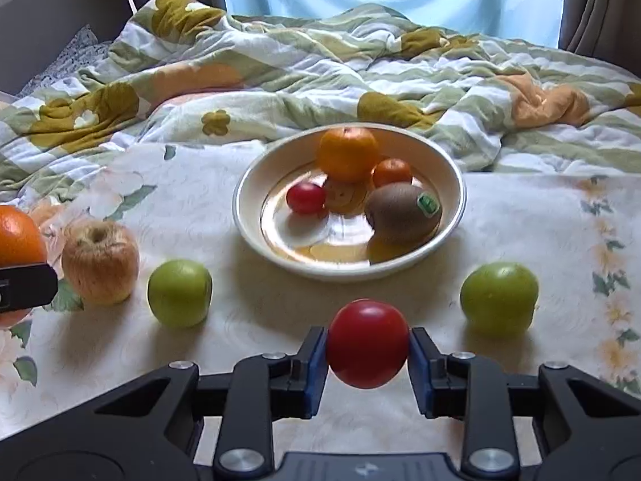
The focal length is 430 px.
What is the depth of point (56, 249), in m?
0.36
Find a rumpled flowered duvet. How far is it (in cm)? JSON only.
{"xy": [302, 69], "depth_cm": 95.0}
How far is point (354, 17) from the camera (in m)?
1.20
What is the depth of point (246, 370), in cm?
9.2
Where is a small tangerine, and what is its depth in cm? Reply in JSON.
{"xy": [392, 172], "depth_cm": 36.5}
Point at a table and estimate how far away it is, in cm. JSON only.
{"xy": [559, 228], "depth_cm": 35.3}
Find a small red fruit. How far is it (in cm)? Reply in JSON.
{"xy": [368, 351], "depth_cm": 12.6}
